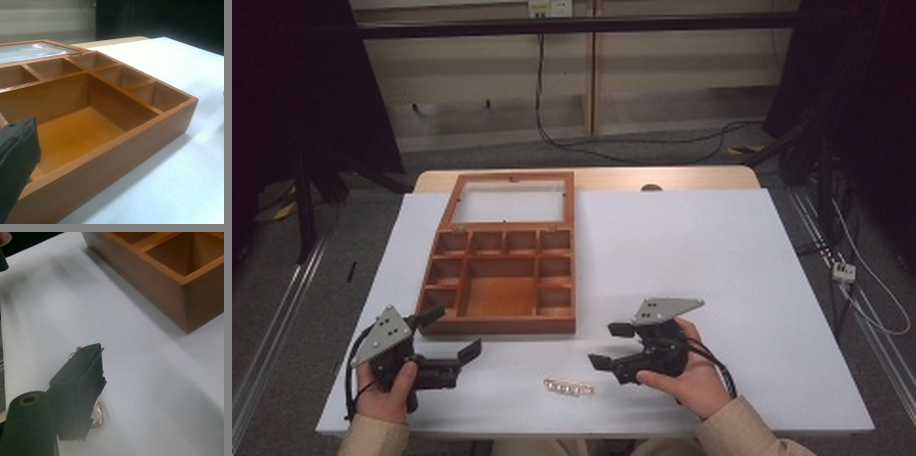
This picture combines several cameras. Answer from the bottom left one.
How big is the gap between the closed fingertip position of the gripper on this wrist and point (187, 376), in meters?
0.045

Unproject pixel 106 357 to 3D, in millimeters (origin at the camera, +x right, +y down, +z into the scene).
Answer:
(-4, 12, 181)

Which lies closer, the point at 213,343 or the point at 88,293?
the point at 213,343

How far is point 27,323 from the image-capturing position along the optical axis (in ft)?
0.853

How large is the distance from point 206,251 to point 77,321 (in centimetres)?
14.6

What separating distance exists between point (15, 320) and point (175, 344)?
8.15 inches

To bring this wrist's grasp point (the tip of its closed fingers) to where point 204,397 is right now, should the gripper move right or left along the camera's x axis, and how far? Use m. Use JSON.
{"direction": "right", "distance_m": 0.034}

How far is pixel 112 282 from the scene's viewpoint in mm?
256

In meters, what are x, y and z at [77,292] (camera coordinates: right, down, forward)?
(-0.042, -0.066, 0.268)

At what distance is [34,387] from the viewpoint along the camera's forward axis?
0.189m

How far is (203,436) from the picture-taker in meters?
0.114

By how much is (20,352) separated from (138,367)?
0.434 feet

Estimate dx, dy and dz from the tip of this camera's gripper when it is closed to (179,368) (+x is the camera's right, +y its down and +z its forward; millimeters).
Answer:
(23, 12, 38)

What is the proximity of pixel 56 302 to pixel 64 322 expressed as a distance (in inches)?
1.85

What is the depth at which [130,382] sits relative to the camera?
156 mm

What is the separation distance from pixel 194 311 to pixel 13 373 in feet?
0.579

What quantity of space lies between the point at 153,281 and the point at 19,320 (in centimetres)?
18.1

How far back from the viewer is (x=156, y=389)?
5.66 inches

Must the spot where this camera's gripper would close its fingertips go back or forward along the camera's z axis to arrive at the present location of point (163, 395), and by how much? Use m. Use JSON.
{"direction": "forward", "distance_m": 0.029}

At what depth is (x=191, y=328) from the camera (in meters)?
0.160

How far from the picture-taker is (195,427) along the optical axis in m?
0.118

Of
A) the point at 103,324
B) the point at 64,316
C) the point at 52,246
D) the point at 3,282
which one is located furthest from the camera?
the point at 52,246

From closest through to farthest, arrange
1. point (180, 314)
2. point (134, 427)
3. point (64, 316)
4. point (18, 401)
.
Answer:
point (18, 401) < point (134, 427) < point (180, 314) < point (64, 316)

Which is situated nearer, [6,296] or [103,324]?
[103,324]

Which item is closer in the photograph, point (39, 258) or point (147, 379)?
point (147, 379)

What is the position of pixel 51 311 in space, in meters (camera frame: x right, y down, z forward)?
(-0.071, -0.039, 0.259)

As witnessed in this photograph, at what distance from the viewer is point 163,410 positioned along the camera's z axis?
0.132 m
